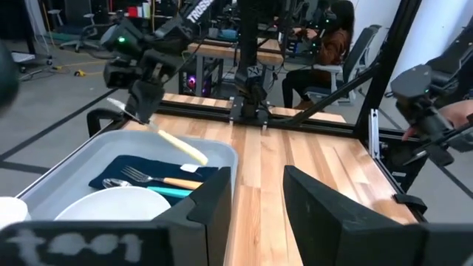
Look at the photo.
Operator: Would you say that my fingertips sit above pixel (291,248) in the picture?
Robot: Yes.
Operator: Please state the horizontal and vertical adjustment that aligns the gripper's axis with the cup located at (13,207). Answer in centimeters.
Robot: The in-plane displacement from the gripper axis to the cup located at (13,207) amounts to 29.0 centimeters left and 12.9 centimeters down.
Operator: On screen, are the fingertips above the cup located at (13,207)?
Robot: Yes.
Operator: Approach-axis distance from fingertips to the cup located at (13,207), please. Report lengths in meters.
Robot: Only counting the approach direction, the cup located at (13,207) is forward of the fingertip plane by 0.149 meters.
